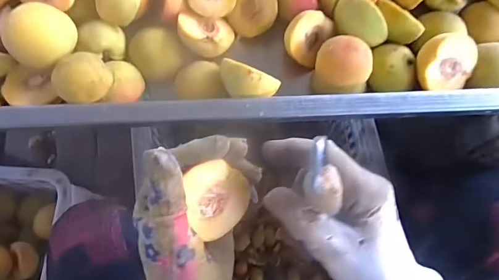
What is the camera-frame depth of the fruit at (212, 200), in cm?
28.5
